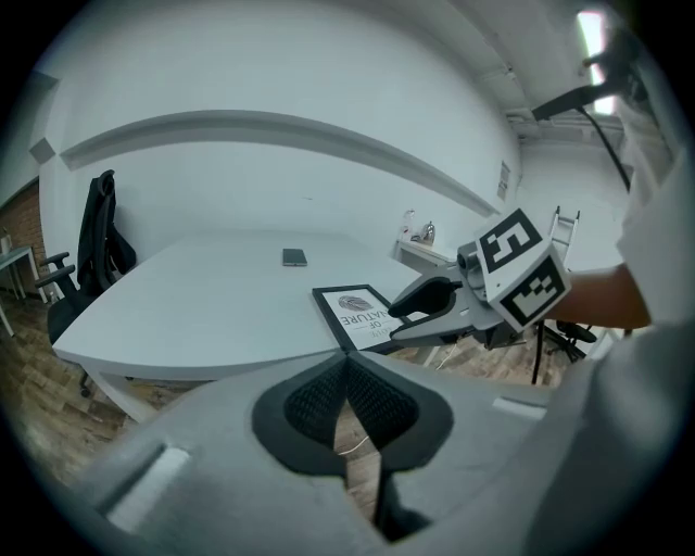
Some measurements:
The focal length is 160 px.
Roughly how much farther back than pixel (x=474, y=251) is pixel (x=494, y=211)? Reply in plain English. About 71.0 inches further away.
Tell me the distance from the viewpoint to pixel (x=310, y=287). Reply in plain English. Somewhere near 15.9 inches.
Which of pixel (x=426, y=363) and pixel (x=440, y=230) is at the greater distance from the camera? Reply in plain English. Pixel (x=440, y=230) is the more distant one.
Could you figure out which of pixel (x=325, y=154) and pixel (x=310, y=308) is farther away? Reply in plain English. Pixel (x=325, y=154), by depth.
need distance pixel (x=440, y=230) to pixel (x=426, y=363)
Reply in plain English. Best guess: 65.3 inches.
